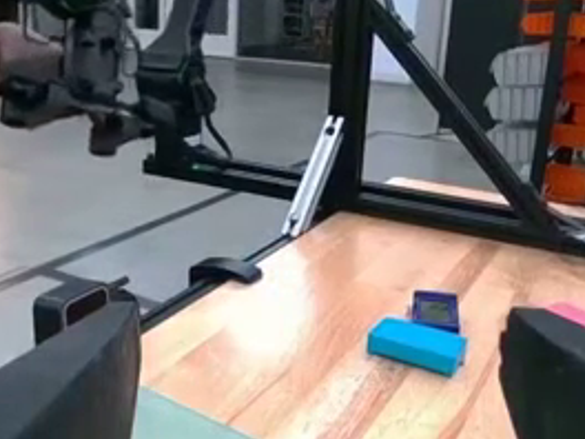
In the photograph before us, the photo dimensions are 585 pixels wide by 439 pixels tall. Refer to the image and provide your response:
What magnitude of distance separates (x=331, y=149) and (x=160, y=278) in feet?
6.351

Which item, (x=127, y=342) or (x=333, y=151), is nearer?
(x=127, y=342)

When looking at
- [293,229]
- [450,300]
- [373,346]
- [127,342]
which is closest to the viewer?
[127,342]

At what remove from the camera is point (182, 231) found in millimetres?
3125

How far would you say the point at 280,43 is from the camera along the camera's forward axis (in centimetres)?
528.2

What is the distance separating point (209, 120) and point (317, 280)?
377 mm

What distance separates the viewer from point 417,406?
45.3 cm

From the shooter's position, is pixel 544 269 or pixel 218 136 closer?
pixel 544 269

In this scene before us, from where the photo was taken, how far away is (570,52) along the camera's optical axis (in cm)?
255.9

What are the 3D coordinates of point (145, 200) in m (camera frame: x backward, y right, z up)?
(-3.496, -0.735, 0.094)

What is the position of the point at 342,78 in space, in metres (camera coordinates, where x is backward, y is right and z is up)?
(-0.780, 0.052, 0.153)

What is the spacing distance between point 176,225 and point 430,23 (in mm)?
2764

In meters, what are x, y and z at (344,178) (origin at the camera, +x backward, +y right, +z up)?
(-0.813, 0.057, 0.047)

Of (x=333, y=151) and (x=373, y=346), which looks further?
(x=333, y=151)

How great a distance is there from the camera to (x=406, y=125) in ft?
13.465

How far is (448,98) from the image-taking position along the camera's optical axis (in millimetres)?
752

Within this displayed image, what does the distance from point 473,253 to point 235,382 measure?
0.337 meters

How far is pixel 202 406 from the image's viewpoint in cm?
43.6

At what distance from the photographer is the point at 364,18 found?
2.481ft

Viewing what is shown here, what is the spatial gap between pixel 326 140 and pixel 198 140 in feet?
0.742

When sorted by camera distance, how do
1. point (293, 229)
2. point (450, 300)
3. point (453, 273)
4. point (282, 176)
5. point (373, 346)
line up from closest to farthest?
point (373, 346) → point (450, 300) → point (453, 273) → point (293, 229) → point (282, 176)

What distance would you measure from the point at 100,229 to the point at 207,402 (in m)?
2.765

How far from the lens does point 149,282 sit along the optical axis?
8.509 feet
